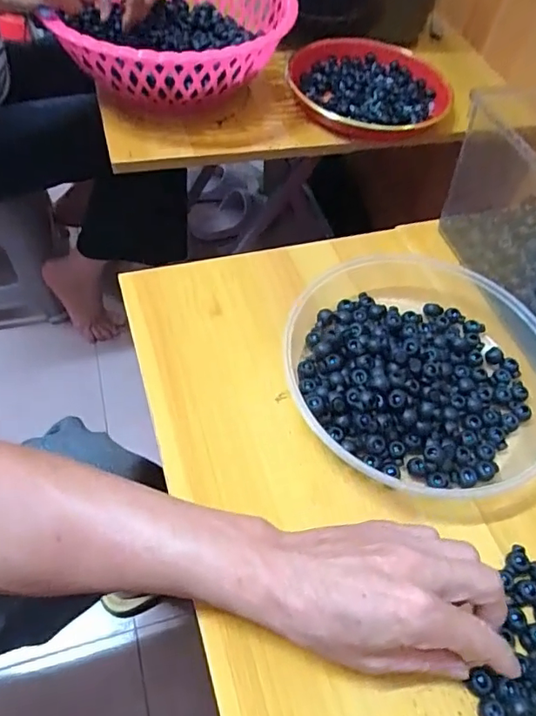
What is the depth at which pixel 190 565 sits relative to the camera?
29.6 centimetres

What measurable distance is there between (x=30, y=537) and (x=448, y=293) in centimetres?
41.0

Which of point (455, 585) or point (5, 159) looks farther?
point (5, 159)

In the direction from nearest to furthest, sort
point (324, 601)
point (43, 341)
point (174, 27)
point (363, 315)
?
point (324, 601)
point (363, 315)
point (174, 27)
point (43, 341)

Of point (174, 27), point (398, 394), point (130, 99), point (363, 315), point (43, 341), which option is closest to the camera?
point (398, 394)

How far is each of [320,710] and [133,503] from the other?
0.542ft

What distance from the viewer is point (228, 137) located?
0.649 meters

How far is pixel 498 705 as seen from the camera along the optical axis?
12.50 inches

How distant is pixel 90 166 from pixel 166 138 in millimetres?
189

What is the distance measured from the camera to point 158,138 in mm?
631

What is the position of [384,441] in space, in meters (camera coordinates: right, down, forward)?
(0.088, 0.063, 0.400)

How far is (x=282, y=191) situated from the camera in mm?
1071

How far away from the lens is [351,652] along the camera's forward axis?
0.286m

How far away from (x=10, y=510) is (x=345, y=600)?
0.192 metres

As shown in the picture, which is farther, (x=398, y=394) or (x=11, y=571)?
(x=398, y=394)

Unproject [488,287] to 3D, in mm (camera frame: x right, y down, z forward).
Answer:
(197, -63, 474)

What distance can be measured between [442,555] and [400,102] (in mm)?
622

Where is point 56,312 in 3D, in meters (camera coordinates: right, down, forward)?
(-0.424, -0.092, 1.064)

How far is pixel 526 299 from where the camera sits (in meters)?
0.479

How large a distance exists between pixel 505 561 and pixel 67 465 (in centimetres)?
30.6

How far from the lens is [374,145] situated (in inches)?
26.77

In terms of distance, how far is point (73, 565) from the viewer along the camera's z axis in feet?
0.982

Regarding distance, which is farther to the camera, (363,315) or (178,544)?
(363,315)
